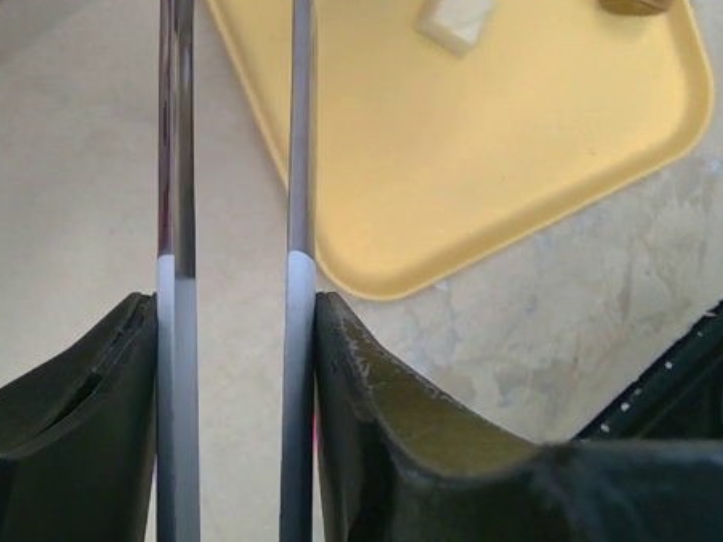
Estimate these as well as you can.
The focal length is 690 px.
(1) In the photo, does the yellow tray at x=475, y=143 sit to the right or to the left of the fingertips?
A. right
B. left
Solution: A.
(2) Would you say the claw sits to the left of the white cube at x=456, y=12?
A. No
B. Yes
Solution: B.
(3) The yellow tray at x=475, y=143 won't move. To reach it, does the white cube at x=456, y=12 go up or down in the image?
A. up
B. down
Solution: B.
